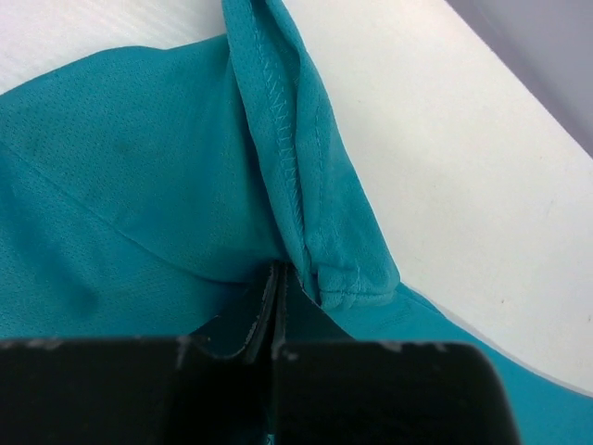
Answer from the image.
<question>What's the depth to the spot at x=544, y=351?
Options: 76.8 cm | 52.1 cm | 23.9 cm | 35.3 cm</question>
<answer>23.9 cm</answer>
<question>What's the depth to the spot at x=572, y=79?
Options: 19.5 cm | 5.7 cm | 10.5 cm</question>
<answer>19.5 cm</answer>
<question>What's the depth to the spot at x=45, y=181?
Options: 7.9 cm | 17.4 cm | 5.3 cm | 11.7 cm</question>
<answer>11.7 cm</answer>
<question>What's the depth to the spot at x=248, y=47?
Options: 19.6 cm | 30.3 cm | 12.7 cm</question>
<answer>12.7 cm</answer>
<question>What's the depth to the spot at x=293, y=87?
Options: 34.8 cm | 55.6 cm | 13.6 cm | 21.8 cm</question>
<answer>13.6 cm</answer>
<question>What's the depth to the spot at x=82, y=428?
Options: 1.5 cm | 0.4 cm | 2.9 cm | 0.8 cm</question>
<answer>2.9 cm</answer>
